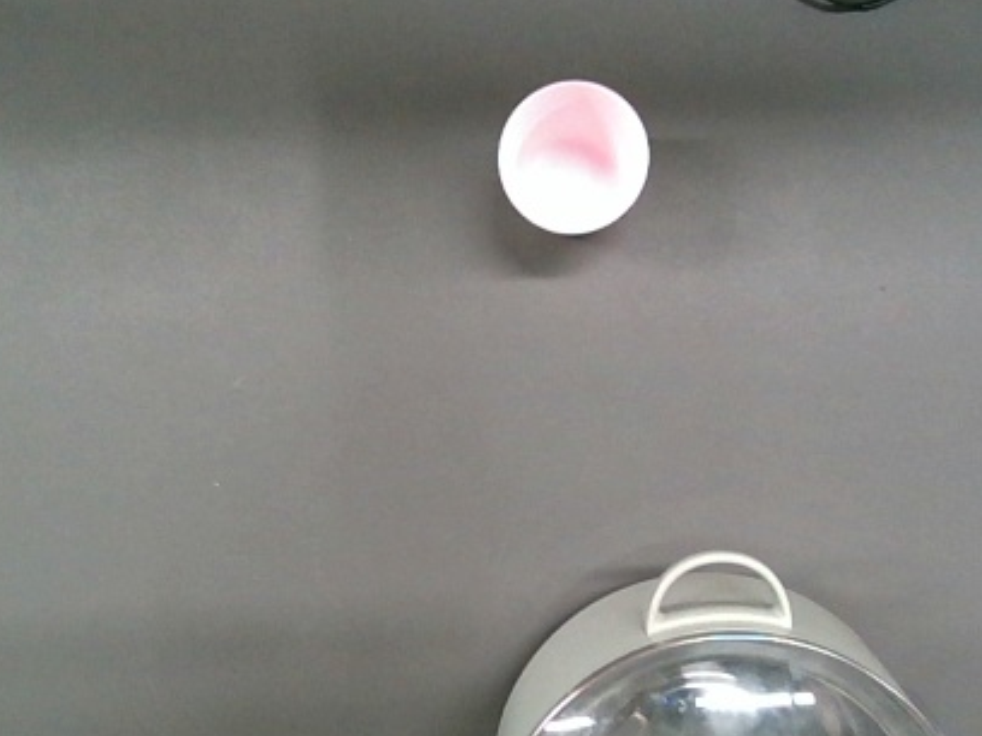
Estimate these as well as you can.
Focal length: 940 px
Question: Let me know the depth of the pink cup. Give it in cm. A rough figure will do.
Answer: 53

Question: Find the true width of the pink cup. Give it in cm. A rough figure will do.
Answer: 8

